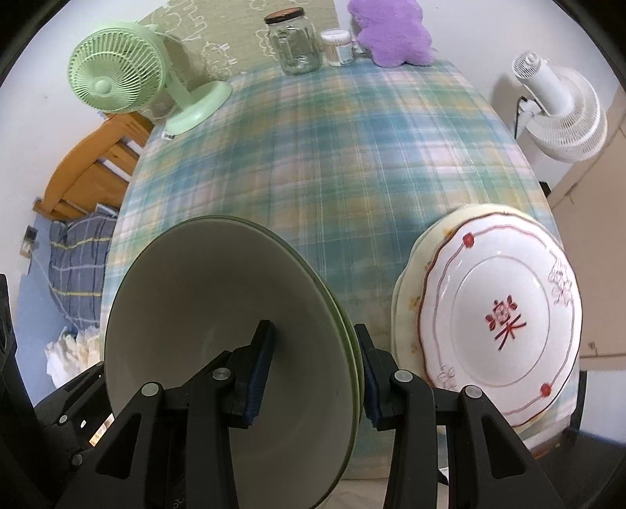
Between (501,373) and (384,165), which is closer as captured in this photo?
(501,373)

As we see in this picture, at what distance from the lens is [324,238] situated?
246mm

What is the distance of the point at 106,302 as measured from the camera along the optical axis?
1.025 feet

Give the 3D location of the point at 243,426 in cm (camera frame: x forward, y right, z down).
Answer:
(6.4, -2.2, 5.1)

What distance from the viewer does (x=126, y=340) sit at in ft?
0.323

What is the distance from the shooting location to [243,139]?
1.072 feet

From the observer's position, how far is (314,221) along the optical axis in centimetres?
25.5

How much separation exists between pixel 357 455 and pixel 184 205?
383 millimetres

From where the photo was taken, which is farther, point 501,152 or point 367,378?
point 501,152

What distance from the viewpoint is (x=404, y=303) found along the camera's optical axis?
170mm

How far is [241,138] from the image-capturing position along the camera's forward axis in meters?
0.328

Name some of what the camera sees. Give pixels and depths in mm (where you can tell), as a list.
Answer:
- green fan [117,82]
- purple plush toy [391,31]
- white fan [559,114]
- small swab container [336,47]
- green bowls [204,297]: 119 mm
- cream plate [407,297]: 171 mm

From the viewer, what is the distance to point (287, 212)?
0.872 ft

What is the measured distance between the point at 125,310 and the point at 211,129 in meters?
0.393

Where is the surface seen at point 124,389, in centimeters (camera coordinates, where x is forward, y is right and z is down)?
(8.9, -10.1, 6.6)

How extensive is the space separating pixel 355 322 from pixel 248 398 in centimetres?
15.8

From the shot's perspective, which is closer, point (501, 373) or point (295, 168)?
point (501, 373)

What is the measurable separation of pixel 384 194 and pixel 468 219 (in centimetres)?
10.1
